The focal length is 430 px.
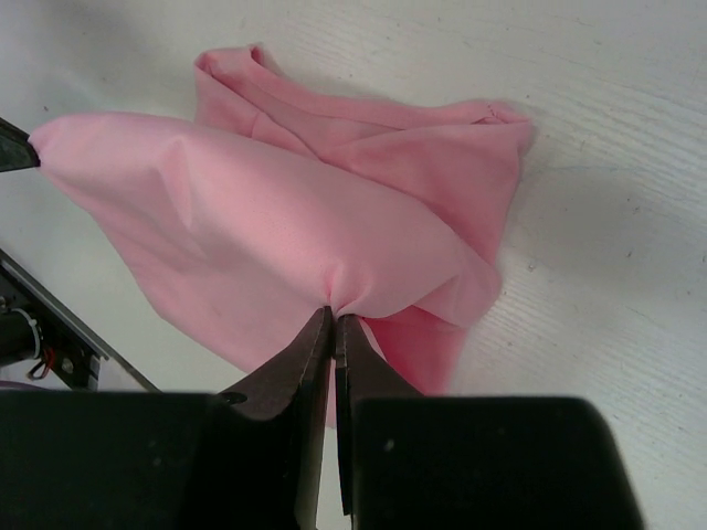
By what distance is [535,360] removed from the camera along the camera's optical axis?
0.253 m

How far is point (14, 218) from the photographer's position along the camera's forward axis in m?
0.526

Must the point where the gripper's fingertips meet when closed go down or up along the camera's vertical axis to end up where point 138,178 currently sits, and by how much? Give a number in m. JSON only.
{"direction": "up", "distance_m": 0.061}

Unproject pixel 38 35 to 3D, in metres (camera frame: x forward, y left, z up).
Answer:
(0.431, 0.317, 0.237)

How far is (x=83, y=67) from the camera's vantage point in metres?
0.406

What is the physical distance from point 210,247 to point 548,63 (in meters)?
0.194

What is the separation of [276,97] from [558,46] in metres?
0.178

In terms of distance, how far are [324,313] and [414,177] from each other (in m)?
0.148

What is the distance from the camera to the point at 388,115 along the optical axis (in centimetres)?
26.5

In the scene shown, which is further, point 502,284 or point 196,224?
point 502,284

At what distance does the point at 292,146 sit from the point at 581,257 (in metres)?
0.194

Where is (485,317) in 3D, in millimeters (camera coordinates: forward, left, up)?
(263, -80, -28)

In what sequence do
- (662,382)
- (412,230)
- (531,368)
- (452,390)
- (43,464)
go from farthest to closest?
(452,390) → (531,368) → (662,382) → (412,230) → (43,464)

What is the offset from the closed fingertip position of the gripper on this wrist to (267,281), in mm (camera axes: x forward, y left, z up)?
(32, 30, 13)

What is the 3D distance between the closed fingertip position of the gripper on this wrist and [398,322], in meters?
0.130

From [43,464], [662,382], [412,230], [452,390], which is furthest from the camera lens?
[452,390]

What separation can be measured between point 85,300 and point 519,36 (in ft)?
1.611

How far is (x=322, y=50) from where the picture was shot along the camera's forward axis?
0.925ft

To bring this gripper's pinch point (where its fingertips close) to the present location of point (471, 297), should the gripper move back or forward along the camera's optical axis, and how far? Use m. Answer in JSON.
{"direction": "forward", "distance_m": 0.086}

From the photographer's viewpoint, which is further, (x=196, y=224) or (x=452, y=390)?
(x=452, y=390)

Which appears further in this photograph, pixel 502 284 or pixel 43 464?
pixel 502 284

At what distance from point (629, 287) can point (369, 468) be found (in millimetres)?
238

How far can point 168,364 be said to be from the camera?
42.7 cm

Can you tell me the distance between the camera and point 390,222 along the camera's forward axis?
176 millimetres

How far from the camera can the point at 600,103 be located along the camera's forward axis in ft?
0.700

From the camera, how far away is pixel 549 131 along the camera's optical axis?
22.7 centimetres

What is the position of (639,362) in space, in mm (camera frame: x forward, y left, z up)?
(227, -151, -48)
